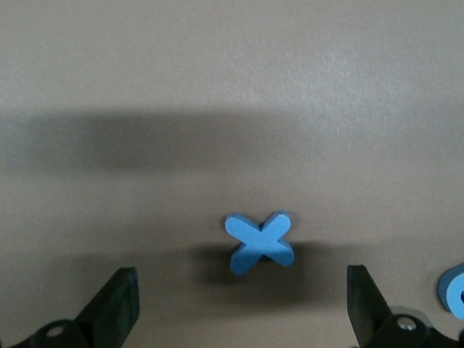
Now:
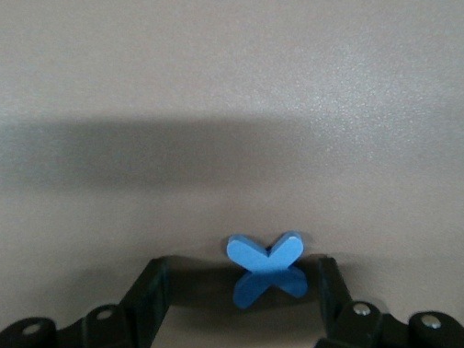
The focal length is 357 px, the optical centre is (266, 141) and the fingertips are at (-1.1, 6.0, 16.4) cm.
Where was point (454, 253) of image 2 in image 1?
[419, 231]
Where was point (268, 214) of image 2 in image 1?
[261, 195]
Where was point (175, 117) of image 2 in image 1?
[181, 111]
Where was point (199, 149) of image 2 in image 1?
[202, 139]
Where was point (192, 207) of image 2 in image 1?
[195, 189]
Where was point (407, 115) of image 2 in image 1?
[381, 112]
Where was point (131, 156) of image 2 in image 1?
[142, 145]
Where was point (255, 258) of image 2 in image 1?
[250, 232]
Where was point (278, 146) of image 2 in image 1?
[270, 137]
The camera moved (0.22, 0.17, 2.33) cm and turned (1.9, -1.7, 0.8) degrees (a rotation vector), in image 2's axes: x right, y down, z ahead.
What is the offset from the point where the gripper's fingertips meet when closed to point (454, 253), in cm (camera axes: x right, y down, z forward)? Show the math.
Match in image 1: (419, 231)
Lens distortion: small
Without the rotation = (419, 231) rotated by (-1.9, 1.7, -0.8) degrees = (435, 243)
Disparity in x = 435 − 454 = -19 px
Pixels from centre = 435 − 266 = 169 px
Depth = (focal length × move right − pixels from centre × move ahead) ÷ disparity = (357 × 0.22 − 169 × 2.33) ÷ (-19) = (78.54 − 393.77) ÷ (-19) = -315.23 ÷ (-19) = 16.6 cm
Right of the camera = (x − centre x) × depth ÷ focal length = (454 − 266) × 16.6 ÷ 357 = 8.7 cm
Down from the camera = (y − centre y) × depth ÷ focal length = (253 − 141) × 16.6 ÷ 357 = 5.2 cm
From the fingertips = (right, down, depth) − fingertips = (8.7, 5.2, 16.6) − (-1.1, 6.0, 16.4) = (9.8, -0.8, 0.2) cm
Would the fingertips close on that exact spot? no
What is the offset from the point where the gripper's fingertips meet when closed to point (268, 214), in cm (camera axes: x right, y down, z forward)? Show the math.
Match in image 1: (261, 195)
Lens distortion: small
Without the rotation = (261, 195) rotated by (-1.9, 1.7, -0.8) degrees = (272, 207)
Disparity in y = 207 − 214 = -7 px, too small to triangulate
Depth ≈ 15.1 cm
Right of the camera = (x − centre x) × depth ÷ focal length = (268 − 266) × 15.1 ÷ 357 = 0.1 cm
Down from the camera = (y − centre y) × depth ÷ focal length = (214 − 141) × 15.1 ÷ 357 = 3.1 cm
From the fingertips = (right, down, depth) − fingertips = (0.1, 3.1, 15.1) − (-1.1, 6.0, 16.4) = (1.2, -2.9, -1.3) cm
Would the fingertips close on that exact spot? no
